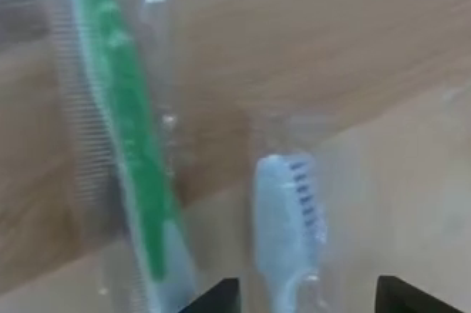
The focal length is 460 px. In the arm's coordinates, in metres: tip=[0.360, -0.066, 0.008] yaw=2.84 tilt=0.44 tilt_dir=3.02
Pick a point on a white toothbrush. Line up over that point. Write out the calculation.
White toothbrush: at (283, 258)
Spot straight below the gripper: (304, 285)
Offset right in the image ≈ -0.006 m
Offset up in the image ≈ 0.008 m
Image right, in the arm's axes = (cos(yaw), sin(yaw)) = (cos(2.84), sin(2.84)) = (-0.955, 0.297)
Image up, in the arm's axes = (-sin(yaw), cos(yaw)) = (-0.297, -0.955)
Move = offset right · image right + offset up · image up = -0.006 · (-0.955, 0.297) + 0.008 · (-0.297, -0.955) = (0.003, -0.009) m
Goal = tip + move = (0.360, -0.066) + (0.003, -0.009) = (0.363, -0.075) m
Distance to move = √(0.003² + (-0.009)²) = 0.009 m
Lined up before the move (within 0.02 m)? 0.009 < 0.02, so yes
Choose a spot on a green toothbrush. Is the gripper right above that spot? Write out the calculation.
Green toothbrush: at (134, 154)
Spot straight below the gripper: (304, 285)
Offset right in the image ≈ -0.037 m
Offset up in the image ≈ 0.034 m
Image right, in the arm's axes = (cos(yaw), sin(yaw)) = (cos(2.84), sin(2.84)) = (-0.955, 0.297)
Image up, in the arm's axes = (-sin(yaw), cos(yaw)) = (-0.297, -0.955)
Move = offset right · image right + offset up · image up = -0.037 · (-0.955, 0.297) + 0.034 · (-0.297, -0.955) = (0.025, -0.043) m
Goal = tip + move = (0.360, -0.066) + (0.025, -0.043) = (0.385, -0.109) m
Distance to move = √(0.025² + (-0.043)²) = 0.050 m
Lined up (within 0.02 m)? 0.050 ≥ 0.02, so no
